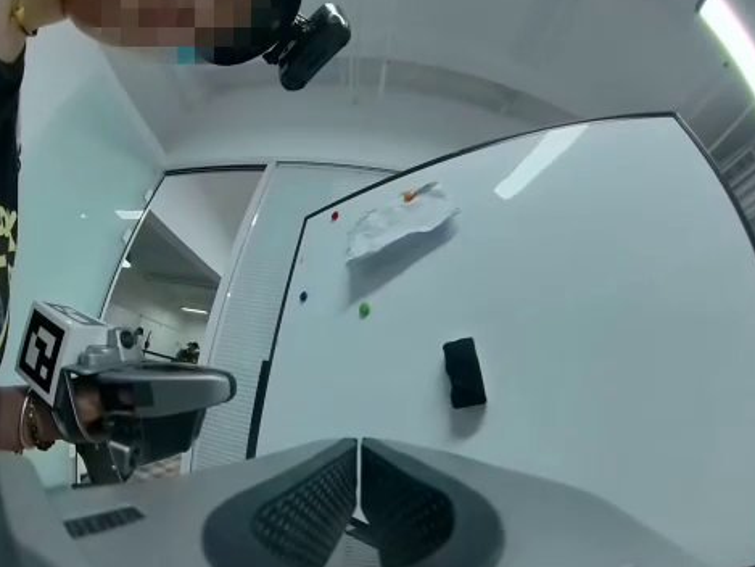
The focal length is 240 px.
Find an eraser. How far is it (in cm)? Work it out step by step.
Pixel: (464, 371)
Edge pixels: (456, 340), (470, 407)
Size in the image = √((470 − 456)² + (407 − 340)²) = 68 px
Actual size ≈ 10.8 cm
Distance from the camera = focal length × actual size ÷ size in the image = 240 × 10.8 ÷ 68 = 38.1 cm
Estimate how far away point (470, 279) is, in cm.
44.0
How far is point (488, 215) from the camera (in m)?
0.453
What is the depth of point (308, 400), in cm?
60.4
